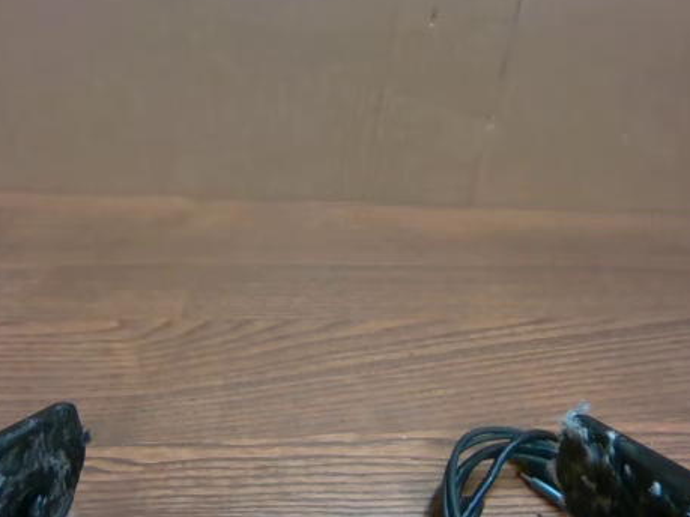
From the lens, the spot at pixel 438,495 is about 28 cm away.
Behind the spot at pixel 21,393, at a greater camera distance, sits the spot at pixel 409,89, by 28 cm.
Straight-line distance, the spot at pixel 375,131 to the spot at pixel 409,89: 6 cm.
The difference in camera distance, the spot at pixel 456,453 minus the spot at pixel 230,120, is -30 cm.
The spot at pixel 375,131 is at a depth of 60 cm.
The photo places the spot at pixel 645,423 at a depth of 35 cm.
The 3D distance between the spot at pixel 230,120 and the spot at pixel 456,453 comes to 45 cm.
